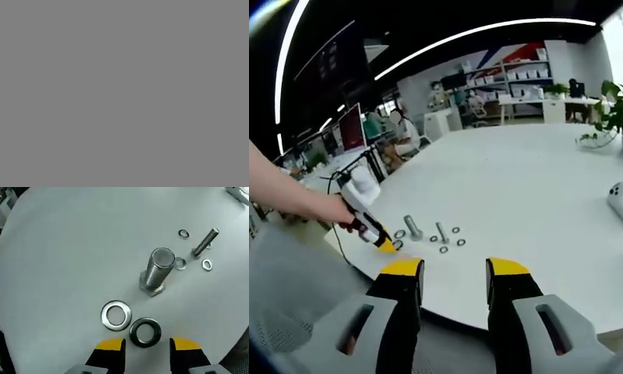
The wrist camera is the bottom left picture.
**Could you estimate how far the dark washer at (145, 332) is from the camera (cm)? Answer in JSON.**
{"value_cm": 12.7}

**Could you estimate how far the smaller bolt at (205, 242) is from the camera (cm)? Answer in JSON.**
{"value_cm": 11.5}

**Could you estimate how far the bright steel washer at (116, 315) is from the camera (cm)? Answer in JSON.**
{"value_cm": 13.7}

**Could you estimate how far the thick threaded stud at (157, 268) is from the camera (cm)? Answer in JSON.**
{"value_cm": 8.2}

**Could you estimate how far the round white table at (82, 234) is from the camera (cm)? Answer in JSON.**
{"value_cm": 18.0}

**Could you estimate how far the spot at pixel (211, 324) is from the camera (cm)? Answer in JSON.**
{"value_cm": 11.9}

